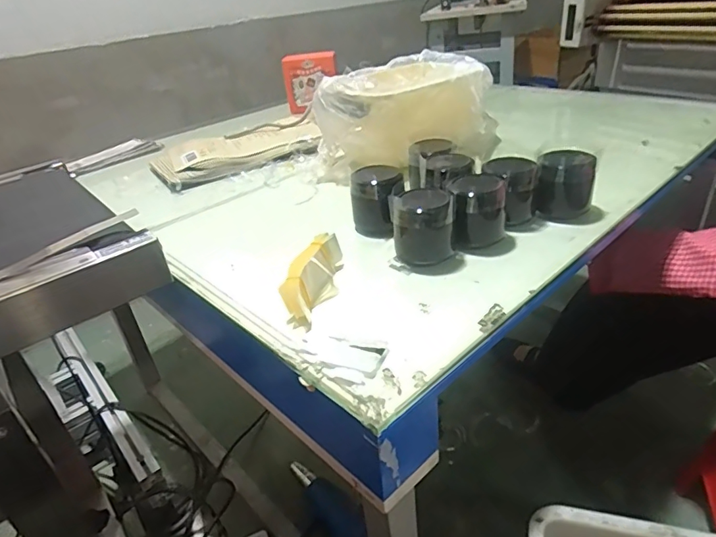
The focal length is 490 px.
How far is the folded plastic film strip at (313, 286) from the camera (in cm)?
50.8
